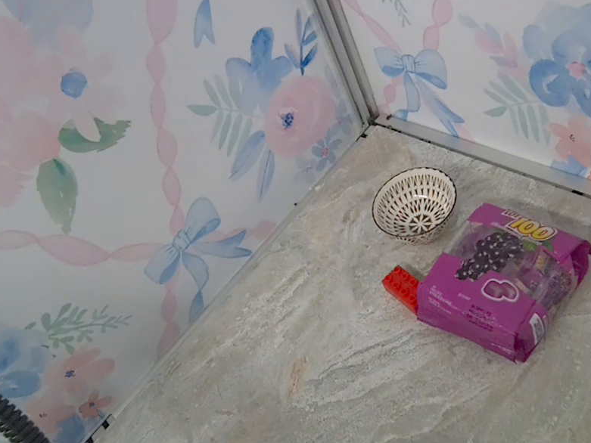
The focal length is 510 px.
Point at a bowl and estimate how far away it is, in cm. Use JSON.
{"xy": [413, 204], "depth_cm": 73.4}
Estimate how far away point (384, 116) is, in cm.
92.1
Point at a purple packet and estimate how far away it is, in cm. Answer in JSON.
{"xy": [499, 283], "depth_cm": 55.2}
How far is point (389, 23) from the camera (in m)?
0.763
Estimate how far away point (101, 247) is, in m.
0.700
